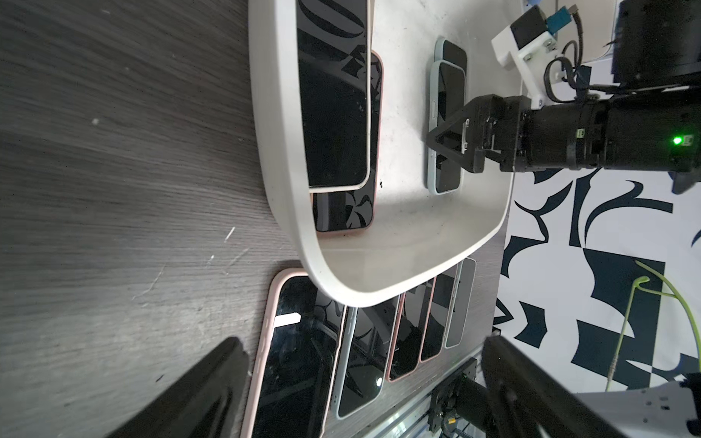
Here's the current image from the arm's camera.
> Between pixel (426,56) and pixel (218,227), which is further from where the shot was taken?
pixel (426,56)
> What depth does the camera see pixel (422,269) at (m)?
0.197
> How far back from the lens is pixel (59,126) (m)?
0.111
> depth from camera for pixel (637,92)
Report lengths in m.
0.182
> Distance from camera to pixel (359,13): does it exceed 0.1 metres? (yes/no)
Yes
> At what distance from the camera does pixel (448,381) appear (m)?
0.451
